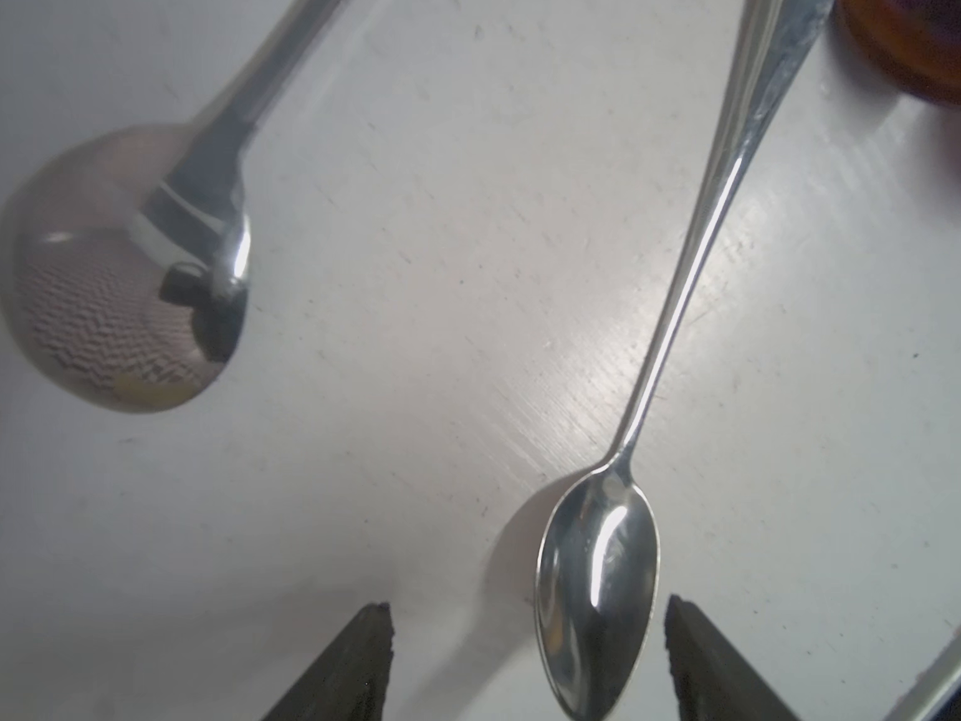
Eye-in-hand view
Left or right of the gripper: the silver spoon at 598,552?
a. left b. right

b. right

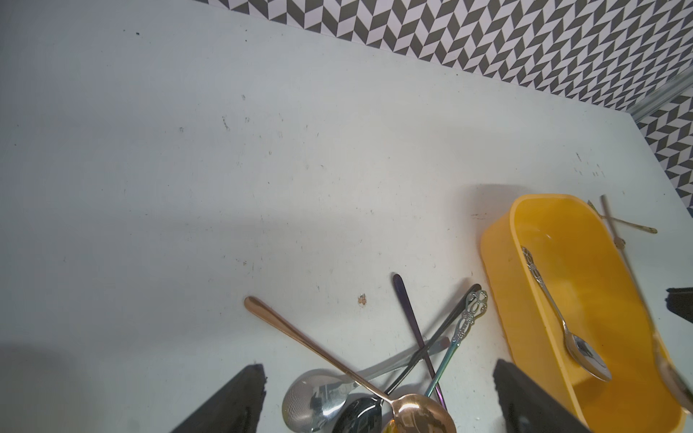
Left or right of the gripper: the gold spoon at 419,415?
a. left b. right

b. right

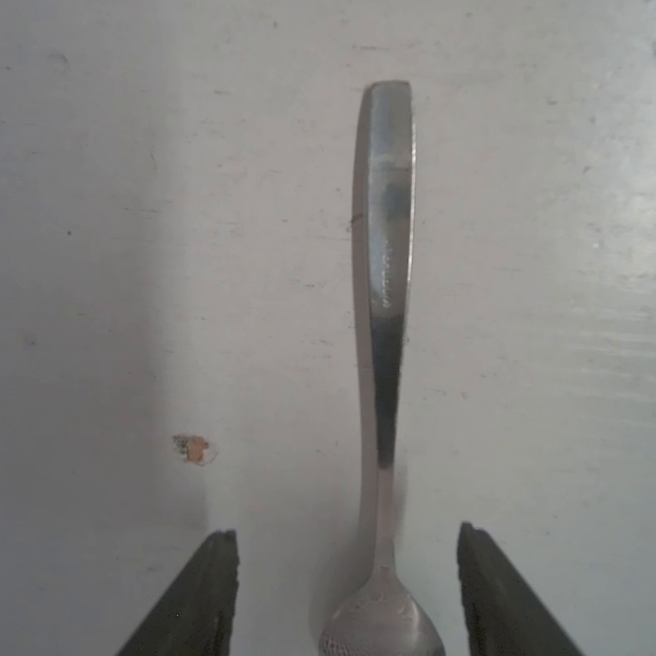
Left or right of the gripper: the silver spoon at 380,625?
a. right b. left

a. right

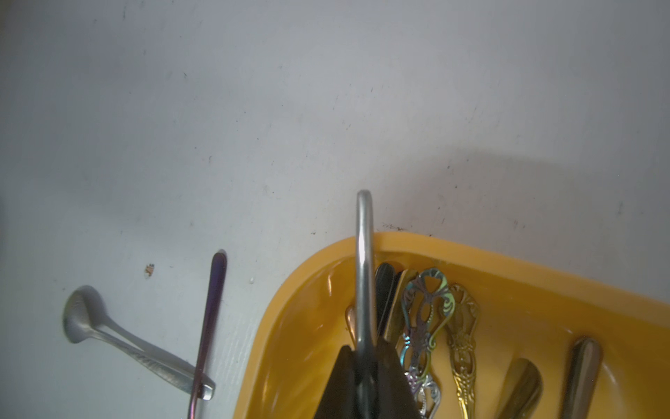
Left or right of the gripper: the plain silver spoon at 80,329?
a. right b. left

b. left

